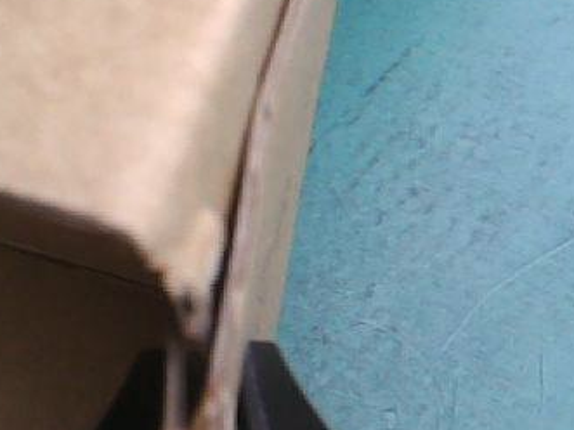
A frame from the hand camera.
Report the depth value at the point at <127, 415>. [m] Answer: Roughly 0.097 m.
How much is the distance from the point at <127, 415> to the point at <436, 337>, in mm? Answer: Roughly 184 mm.
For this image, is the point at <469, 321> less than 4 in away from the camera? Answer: Nope.
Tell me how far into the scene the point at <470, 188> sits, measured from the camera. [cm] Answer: Roughly 29.3 cm.
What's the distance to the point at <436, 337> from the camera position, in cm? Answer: Roughly 27.0 cm.
